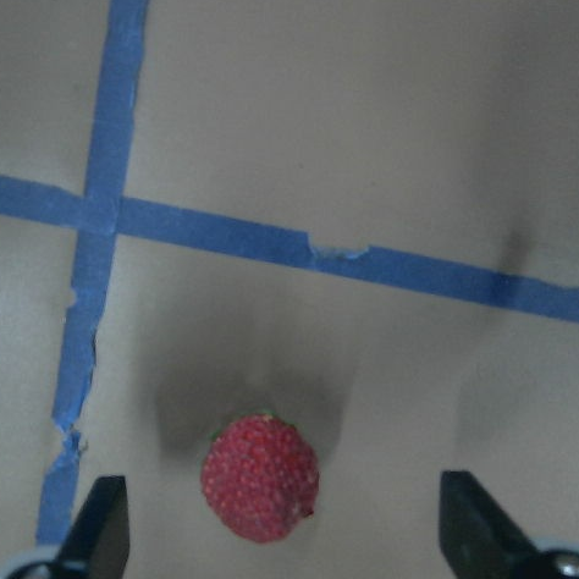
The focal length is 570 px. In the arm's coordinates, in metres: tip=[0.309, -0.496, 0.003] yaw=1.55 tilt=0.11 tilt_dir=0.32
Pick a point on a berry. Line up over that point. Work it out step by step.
Berry: pixel (258, 475)
Spot straight below the gripper: (280, 492)
Error right in the picture ≈ -0.007 m
Error up in the picture ≈ 0.017 m
Picture right, in the arm's axes = (cos(yaw), sin(yaw)) = (cos(1.55), sin(1.55)) = (0.021, 1.000)
Picture up, in the arm's axes = (-sin(yaw), cos(yaw)) = (-1.000, 0.021)
Move = error right × picture right + error up × picture up = -0.007 × (0.021, 1.000) + 0.017 × (-1.000, 0.021) = (-0.017, -0.007) m
Target = tip + move = (0.309, -0.496) + (-0.017, -0.007) = (0.292, -0.503) m
Length of the move = √((-0.017)² + (-0.007)²) = 0.018 m
Lined up already (within 0.02 m)? 0.018 < 0.02, so yes
